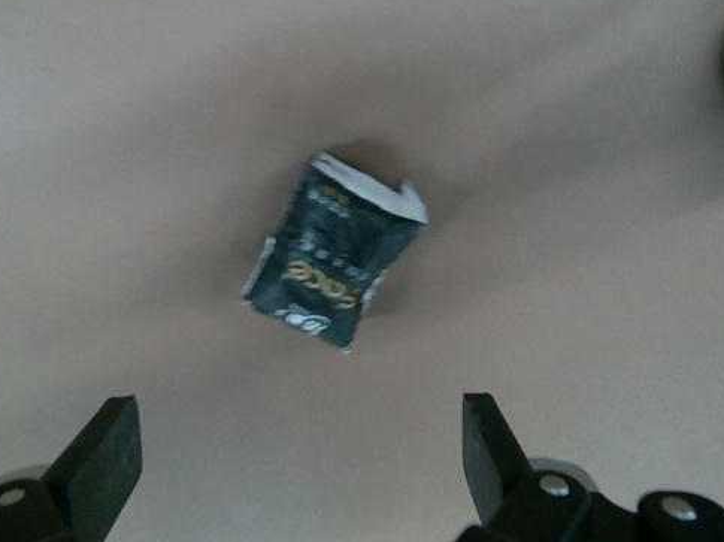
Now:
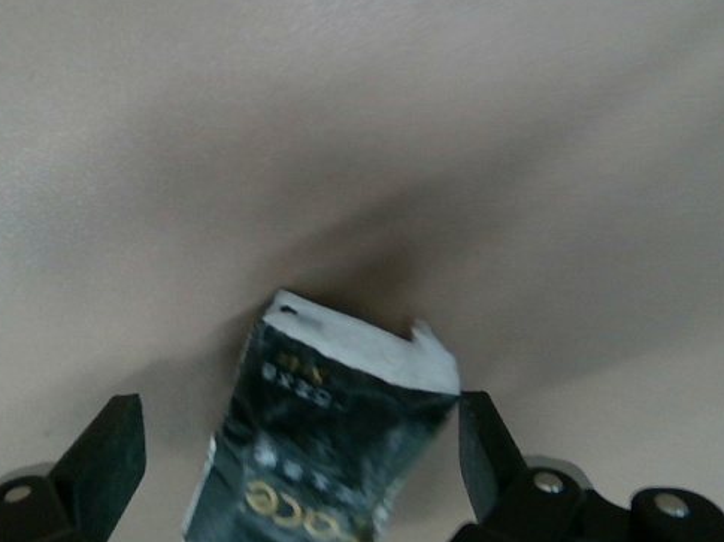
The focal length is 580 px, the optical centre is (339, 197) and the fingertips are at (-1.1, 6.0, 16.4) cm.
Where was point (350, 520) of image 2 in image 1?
[352, 287]
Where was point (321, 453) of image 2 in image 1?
[341, 244]
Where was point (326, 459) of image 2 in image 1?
[343, 248]
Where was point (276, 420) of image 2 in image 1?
[316, 224]
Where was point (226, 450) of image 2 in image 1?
[281, 243]
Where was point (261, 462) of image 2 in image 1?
[303, 248]
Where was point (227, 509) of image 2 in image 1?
[278, 278]
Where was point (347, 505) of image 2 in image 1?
[352, 277]
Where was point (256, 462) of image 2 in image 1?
[299, 249]
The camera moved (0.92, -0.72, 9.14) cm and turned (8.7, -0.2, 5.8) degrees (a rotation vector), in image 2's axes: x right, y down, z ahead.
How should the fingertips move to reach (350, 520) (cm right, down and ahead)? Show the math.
Match in image 1: (352, 287)
Lens distortion: small
With the camera's turn undone = (352, 287) rotated by (-8.7, 0.2, -5.8) degrees = (368, 378)
Disparity in y = 378 − 520 = -142 px
Pixels from centre = 378 − 197 = 181 px
Depth = (focal length × move down − pixels from centre × move ahead) ÷ disparity = (580 × (-0.72) − 181 × 9.14) ÷ (-142) = (-417.6 − 1654.34) ÷ (-142) = -2071.94 ÷ (-142) = 14.6 cm
Right of the camera = (x − centre x) × depth ÷ focal length = (350 − 339) × 14.6 ÷ 580 = 0.3 cm
Down from the camera = (y − centre y) × depth ÷ focal length = (520 − 197) × 14.6 ÷ 580 = 8.1 cm
Offset = (right, down, depth) − fingertips = (0.3, 8.1, 14.6) − (-1.1, 6.0, 16.4) = (1.4, 2.1, -1.8) cm
If I closed now, would that point be between the fingertips? no
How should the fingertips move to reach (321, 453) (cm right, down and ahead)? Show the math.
Match in image 1: (341, 244)
Lens distortion: small
With the camera's turn undone = (341, 244) rotated by (-8.7, 0.2, -5.8) degrees = (352, 334)
Disparity in y = 334 − 453 = -119 px
Pixels from centre = 334 − 197 = 137 px
Depth = (focal length × move down − pixels from centre × move ahead) ÷ disparity = (580 × (-0.72) − 137 × 9.14) ÷ (-119) = (-417.6 − 1252.18) ÷ (-119) = -1669.78 ÷ (-119) = 14.0 cm
Right of the camera = (x − centre x) × depth ÷ focal length = (321 − 339) × 14.0 ÷ 580 = -0.4 cm
Down from the camera = (y − centre y) × depth ÷ focal length = (453 − 197) × 14.0 ÷ 580 = 6.2 cm
Offset = (right, down, depth) − fingertips = (-0.4, 6.2, 14.0) − (-1.1, 6.0, 16.4) = (0.7, 0.2, -2.4) cm
If I closed now, would that point be between the fingertips? yes
